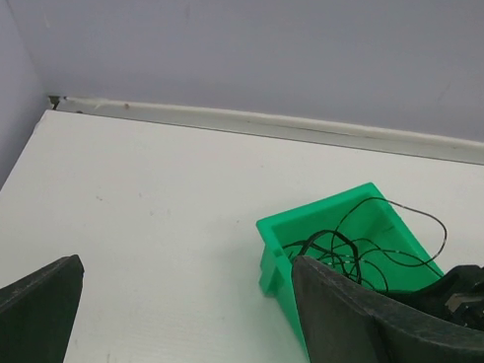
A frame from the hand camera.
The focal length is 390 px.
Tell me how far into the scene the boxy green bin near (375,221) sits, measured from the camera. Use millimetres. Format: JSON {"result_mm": 348}
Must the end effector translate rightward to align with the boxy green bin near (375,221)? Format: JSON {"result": true}
